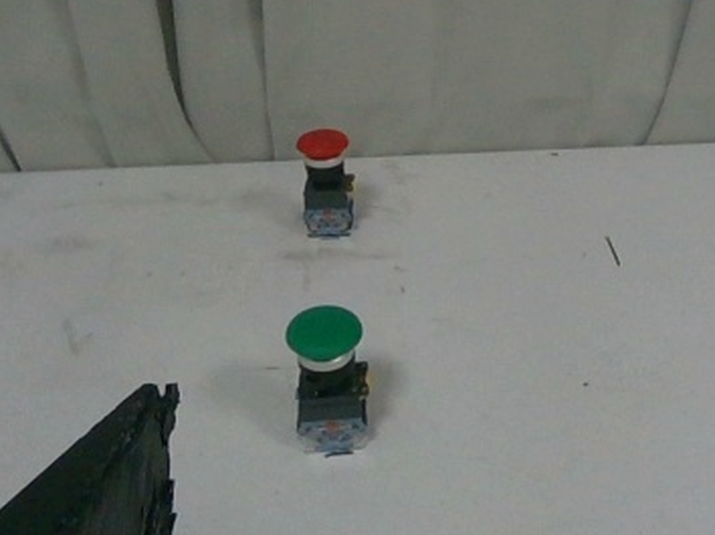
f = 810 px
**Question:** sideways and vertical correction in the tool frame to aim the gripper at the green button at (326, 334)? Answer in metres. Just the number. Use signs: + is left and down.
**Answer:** 0.05, 0.18

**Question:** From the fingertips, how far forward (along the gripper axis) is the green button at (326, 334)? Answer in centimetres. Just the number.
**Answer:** 23

